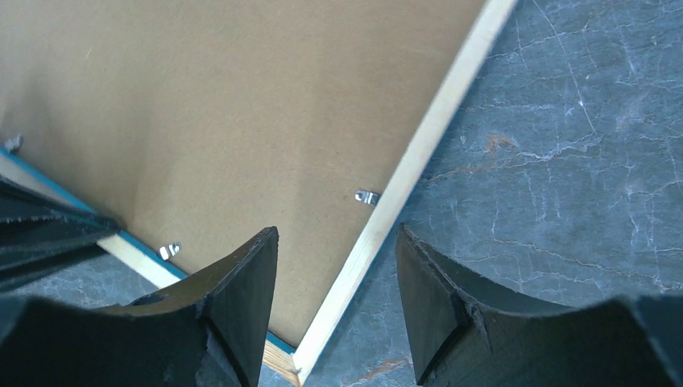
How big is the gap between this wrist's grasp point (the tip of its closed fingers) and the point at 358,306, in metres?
0.11

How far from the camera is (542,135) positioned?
0.713 ft

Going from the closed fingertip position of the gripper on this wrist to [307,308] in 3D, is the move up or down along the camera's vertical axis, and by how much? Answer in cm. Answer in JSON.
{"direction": "down", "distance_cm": 6.3}

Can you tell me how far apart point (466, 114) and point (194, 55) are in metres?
0.21

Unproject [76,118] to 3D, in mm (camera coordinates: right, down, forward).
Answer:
(-226, -65, 295)

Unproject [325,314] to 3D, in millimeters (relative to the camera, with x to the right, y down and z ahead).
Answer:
(-9, 80, 233)

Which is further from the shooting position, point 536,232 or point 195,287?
point 536,232

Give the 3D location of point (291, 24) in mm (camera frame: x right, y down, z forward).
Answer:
(-36, -126, 256)

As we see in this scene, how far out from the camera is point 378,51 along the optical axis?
240 millimetres

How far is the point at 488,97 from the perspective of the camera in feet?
0.74

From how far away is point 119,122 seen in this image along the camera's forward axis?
28.5 cm

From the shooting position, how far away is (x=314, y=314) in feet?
0.79

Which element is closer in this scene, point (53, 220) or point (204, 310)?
point (204, 310)

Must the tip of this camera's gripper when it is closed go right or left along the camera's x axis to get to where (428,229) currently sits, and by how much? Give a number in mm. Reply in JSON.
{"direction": "right", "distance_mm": 60}

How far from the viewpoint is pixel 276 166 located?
249 millimetres

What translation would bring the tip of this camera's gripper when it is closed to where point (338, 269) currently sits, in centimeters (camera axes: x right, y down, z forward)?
(0.1, 3.4, 8.8)

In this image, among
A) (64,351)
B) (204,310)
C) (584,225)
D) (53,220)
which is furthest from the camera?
(53,220)

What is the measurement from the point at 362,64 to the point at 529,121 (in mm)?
116

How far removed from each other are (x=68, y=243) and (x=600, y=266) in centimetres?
34.0

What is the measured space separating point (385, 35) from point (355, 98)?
4.8 centimetres

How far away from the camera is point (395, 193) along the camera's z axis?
230mm

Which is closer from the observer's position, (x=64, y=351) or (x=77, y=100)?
(x=64, y=351)

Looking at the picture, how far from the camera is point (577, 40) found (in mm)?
216

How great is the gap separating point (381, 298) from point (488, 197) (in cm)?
9.6

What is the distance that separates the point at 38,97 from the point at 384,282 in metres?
0.34

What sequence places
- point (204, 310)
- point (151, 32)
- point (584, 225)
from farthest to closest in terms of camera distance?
point (151, 32) > point (584, 225) > point (204, 310)

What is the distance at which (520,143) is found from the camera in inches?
8.65
